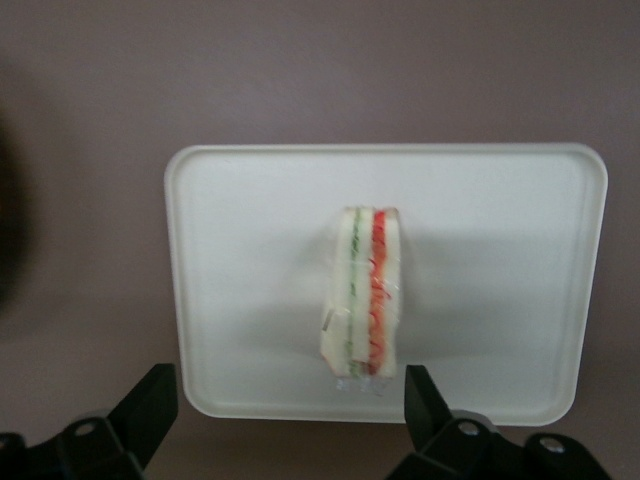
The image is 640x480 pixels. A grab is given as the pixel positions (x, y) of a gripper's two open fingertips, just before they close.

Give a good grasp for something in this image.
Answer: [[315, 290], [409, 297]]

